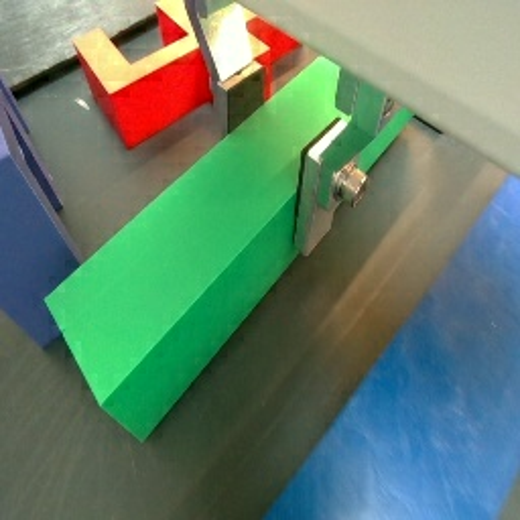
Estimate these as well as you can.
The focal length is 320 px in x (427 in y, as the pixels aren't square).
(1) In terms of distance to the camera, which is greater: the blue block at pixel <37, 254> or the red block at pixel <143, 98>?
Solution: the red block
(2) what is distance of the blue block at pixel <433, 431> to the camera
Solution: around 8 centimeters
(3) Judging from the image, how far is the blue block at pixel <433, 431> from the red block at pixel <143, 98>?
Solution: around 19 centimeters
